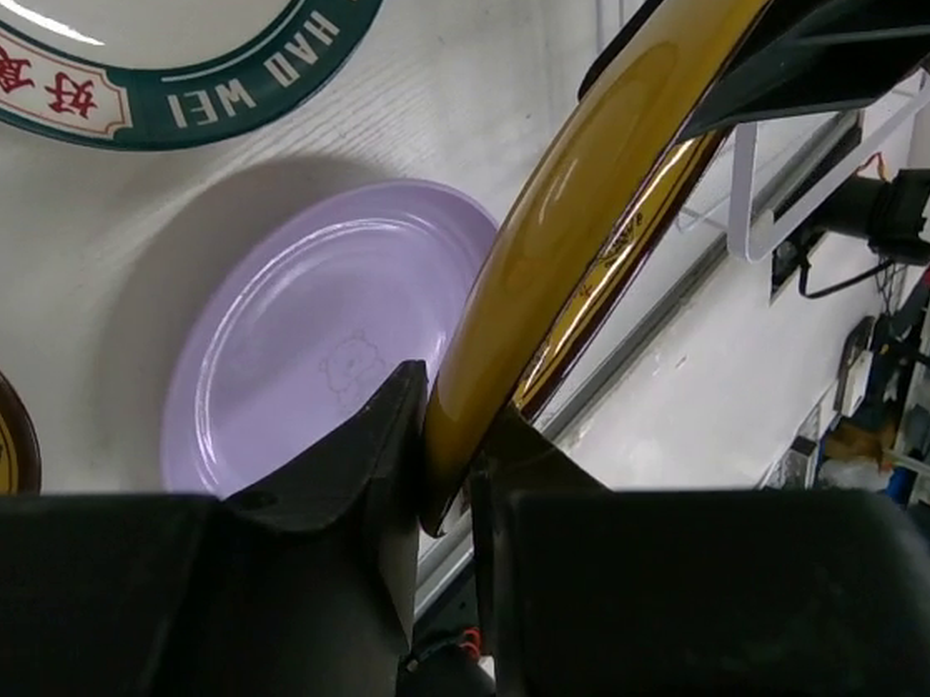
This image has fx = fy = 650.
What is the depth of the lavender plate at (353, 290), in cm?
28.5
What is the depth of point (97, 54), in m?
0.19
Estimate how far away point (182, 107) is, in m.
0.21
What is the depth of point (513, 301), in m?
0.10
